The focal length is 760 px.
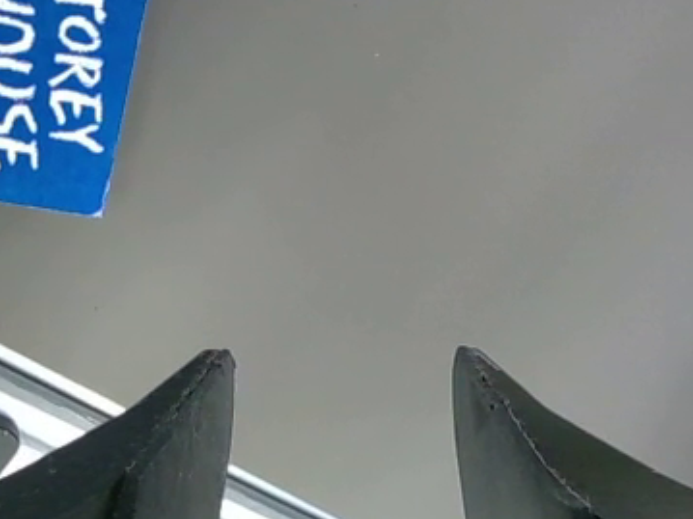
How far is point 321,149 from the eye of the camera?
32.3 centimetres

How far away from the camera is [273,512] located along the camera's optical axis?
39.4 cm

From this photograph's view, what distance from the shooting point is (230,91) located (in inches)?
11.75

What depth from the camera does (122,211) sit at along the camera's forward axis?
30.1 cm

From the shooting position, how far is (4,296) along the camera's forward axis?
0.296 metres

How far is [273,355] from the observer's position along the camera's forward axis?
356mm

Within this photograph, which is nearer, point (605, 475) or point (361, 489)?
point (605, 475)

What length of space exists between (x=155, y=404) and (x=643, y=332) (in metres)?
0.396

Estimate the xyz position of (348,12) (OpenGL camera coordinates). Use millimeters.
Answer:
(1, 99, -304)

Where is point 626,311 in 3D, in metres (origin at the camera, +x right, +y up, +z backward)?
(0.161, -0.030, -0.436)

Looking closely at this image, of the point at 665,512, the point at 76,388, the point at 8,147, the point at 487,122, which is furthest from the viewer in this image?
the point at 487,122

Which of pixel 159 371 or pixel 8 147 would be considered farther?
pixel 159 371

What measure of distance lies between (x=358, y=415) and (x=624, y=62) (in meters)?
0.219

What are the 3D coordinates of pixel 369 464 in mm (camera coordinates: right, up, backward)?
(12, -111, -407)

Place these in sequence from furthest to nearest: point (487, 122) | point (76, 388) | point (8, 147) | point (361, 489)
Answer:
point (361, 489) > point (487, 122) > point (76, 388) > point (8, 147)

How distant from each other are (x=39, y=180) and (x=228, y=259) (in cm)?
9.4

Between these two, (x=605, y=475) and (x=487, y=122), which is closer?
(x=605, y=475)

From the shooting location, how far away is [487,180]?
36.2 cm

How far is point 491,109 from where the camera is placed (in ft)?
1.140

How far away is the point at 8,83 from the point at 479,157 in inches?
8.11

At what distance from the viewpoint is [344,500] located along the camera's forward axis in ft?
1.349

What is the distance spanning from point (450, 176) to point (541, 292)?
0.094m

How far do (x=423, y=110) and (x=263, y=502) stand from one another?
21.4cm
